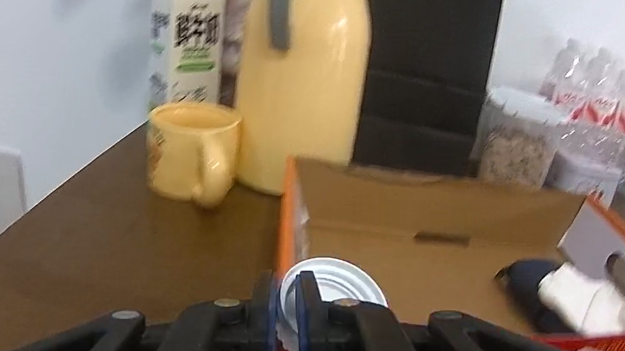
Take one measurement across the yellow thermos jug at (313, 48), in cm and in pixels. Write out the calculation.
True size ≈ 13.2 cm
Opposite edges: (243, 40), (368, 55)
Apparent size = √((368 - 243)² + (55 - 40)²) = 126 px
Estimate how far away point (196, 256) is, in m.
0.38
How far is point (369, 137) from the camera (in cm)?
61.5
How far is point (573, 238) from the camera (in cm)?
42.9
